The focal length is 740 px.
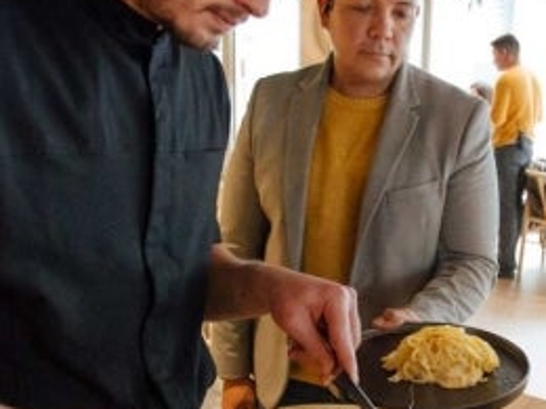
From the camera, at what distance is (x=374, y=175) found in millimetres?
1795

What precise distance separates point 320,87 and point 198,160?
0.86 metres

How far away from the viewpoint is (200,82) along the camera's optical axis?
3.89 feet

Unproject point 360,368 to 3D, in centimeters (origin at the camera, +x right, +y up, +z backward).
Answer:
(18, -32, -145)

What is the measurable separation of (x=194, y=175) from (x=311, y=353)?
32 centimetres

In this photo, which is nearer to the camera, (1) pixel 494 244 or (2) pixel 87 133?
(2) pixel 87 133

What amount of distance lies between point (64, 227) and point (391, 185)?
3.40ft

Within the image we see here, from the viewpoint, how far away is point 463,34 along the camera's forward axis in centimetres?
742

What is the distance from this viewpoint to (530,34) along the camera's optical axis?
733cm

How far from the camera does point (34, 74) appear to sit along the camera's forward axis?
92 centimetres

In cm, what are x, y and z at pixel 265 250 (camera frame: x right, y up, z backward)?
(-1, -13, -201)

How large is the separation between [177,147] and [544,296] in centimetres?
480

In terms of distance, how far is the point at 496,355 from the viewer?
1.47m

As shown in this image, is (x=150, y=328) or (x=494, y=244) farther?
(x=494, y=244)

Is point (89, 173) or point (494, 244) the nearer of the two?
point (89, 173)

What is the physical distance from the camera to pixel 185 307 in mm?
1110

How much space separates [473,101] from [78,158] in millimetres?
1225

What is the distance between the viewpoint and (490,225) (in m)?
1.88

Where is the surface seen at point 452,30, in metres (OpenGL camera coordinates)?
(1.85, 1.78, -7.39)

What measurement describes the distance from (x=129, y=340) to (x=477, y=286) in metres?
1.07

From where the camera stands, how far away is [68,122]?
0.94 meters
